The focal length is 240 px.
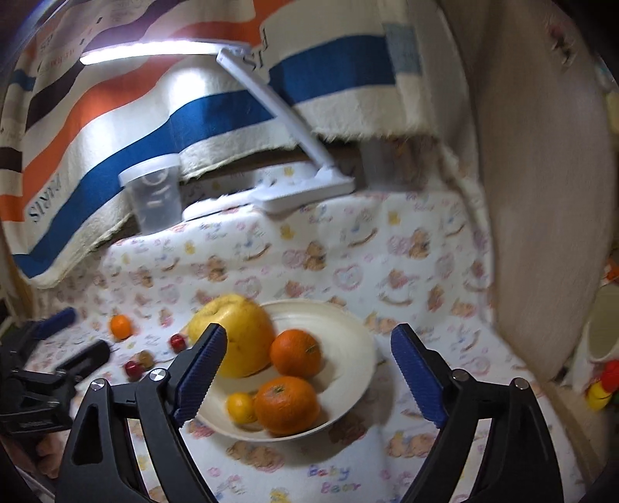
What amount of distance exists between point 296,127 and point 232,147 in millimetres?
106

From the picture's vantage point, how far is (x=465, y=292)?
0.28 meters

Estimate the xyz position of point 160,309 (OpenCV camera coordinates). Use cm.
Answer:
(-23.9, 7.8, 32.1)

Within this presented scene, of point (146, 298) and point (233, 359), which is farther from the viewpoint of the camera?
point (146, 298)

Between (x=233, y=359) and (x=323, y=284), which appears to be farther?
(x=323, y=284)

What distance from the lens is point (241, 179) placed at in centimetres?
37.1

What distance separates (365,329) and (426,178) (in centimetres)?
24.1

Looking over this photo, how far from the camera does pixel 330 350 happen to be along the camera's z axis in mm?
241

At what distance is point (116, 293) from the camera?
32.1 centimetres

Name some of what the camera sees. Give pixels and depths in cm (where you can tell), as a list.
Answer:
- white desk lamp (306, 186): 27.7 cm
- small yellow-orange citrus (241, 406): 15.8 cm
- cream plate (348, 329): 25.3 cm
- wooden panel (542, 194)
- big yellow apple (236, 333): 19.3 cm
- lidded clear container (155, 197)

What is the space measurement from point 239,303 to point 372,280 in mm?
159

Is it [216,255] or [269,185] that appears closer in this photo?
[216,255]

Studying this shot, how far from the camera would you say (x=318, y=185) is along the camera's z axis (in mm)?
274

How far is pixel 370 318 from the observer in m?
0.28

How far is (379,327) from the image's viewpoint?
0.908 feet

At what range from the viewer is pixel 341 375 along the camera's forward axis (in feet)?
0.68

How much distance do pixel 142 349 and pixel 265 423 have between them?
0.25m

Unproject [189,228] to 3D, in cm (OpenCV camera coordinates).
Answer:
(-15.9, -4.3, 28.4)
